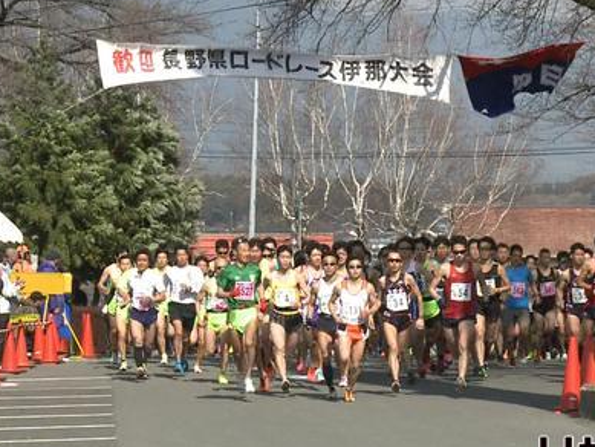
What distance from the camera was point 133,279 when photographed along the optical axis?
2507 cm

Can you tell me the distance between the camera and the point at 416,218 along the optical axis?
6943cm

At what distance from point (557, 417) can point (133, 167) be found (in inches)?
1346

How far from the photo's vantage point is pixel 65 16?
40.0m

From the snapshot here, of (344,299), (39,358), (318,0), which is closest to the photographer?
(344,299)

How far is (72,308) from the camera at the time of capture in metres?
33.8

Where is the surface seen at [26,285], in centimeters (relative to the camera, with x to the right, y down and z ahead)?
(-476, 109, 3019)

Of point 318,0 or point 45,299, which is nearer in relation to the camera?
point 318,0

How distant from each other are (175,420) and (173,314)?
27.5 feet

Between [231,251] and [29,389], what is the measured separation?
10.7 feet

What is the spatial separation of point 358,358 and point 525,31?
7.37 metres

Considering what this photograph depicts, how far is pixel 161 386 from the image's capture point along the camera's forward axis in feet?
74.2

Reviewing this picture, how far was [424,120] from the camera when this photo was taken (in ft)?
229

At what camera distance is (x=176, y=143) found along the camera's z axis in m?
52.8

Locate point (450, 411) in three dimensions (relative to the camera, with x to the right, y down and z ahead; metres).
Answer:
(1.60, 1.97, 17.95)

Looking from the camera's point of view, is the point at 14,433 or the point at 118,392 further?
the point at 118,392

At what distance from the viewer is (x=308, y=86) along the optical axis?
68.0 meters

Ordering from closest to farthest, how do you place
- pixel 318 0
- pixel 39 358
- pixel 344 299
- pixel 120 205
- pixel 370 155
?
pixel 344 299 → pixel 318 0 → pixel 39 358 → pixel 120 205 → pixel 370 155

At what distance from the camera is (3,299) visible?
27.6 meters

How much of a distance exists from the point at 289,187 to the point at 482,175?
8.72 meters

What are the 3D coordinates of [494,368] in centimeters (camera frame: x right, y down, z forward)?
(305, 224, 2647)

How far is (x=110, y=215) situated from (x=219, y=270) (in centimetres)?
2365

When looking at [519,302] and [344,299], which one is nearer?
[344,299]
